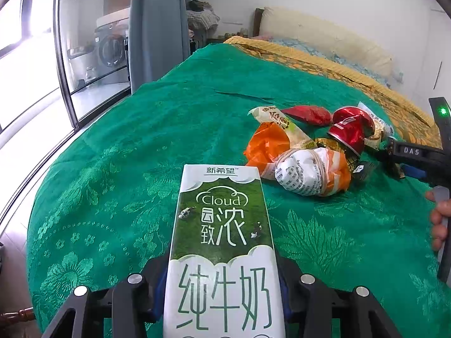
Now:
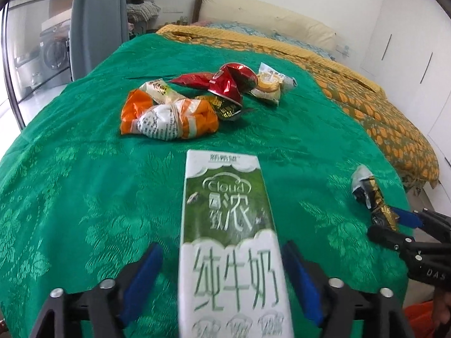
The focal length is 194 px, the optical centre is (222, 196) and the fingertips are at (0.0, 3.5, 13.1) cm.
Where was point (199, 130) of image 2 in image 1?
[338, 189]
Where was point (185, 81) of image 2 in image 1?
[302, 115]
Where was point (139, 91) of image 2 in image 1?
[275, 127]
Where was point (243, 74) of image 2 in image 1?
[369, 125]
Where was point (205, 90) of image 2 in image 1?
[316, 127]
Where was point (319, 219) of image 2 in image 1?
[420, 290]
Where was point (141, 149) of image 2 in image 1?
[280, 205]
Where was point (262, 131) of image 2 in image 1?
[380, 191]
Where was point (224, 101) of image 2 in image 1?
[346, 150]
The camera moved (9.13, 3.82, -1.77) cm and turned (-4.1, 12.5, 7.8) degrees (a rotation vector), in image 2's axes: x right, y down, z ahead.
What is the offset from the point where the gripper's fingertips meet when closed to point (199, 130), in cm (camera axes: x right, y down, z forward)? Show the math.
Same point in image 1: (338, 189)
Lens distortion: too large to triangulate
Estimated depth ~ 19.0 cm
Right of the camera ~ -2.3 cm
Down from the camera ~ -6.9 cm
Offset = (right, down, depth) - fingertips = (-2.3, -6.9, 19.0) - (0.0, 3.5, 13.1) = (-2.3, -10.4, 5.9) cm
Between the fingers? no
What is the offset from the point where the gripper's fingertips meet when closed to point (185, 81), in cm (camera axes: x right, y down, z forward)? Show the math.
Same point in image 1: (302, 115)
Lens distortion: too large to triangulate
Estimated depth ~ 24.1 cm
Right of the camera ~ -5.4 cm
Down from the camera ~ -16.7 cm
Offset = (right, down, depth) - fingertips = (-5.4, -16.7, 24.1) - (0.0, 3.5, 13.1) = (-5.4, -20.2, 11.0) cm
Between the fingers? no
